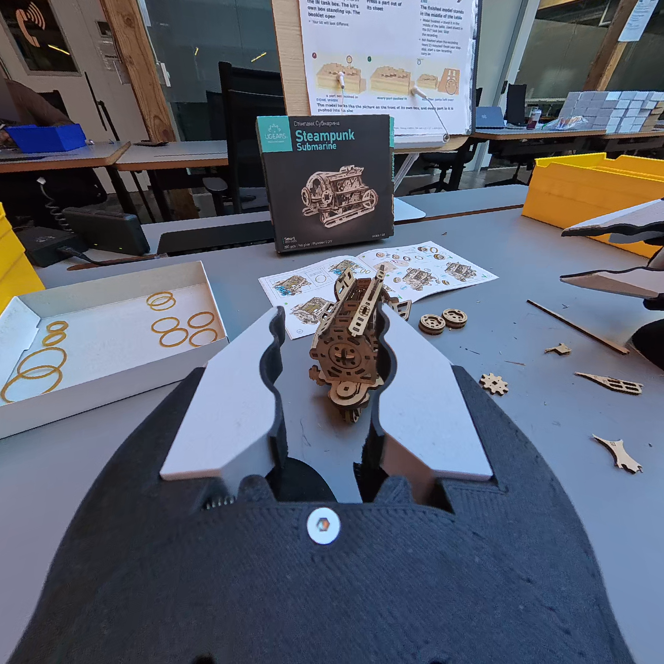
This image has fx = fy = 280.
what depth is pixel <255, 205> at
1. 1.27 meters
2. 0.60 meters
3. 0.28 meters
1

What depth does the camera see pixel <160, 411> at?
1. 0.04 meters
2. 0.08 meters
2

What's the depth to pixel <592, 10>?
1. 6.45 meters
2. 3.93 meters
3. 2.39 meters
2

